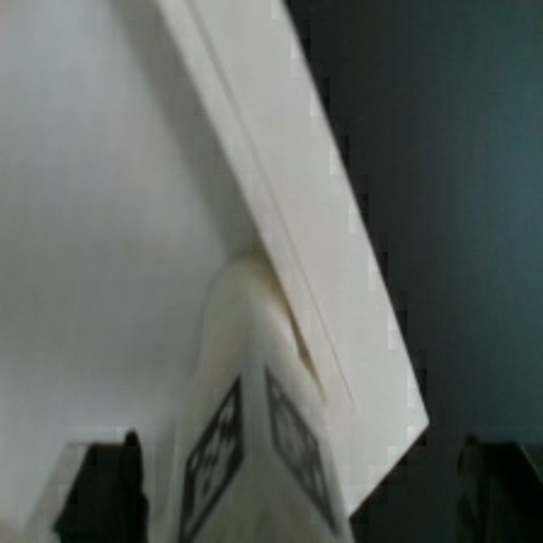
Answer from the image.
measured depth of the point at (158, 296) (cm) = 14
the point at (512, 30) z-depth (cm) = 14
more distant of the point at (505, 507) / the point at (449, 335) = point at (449, 335)
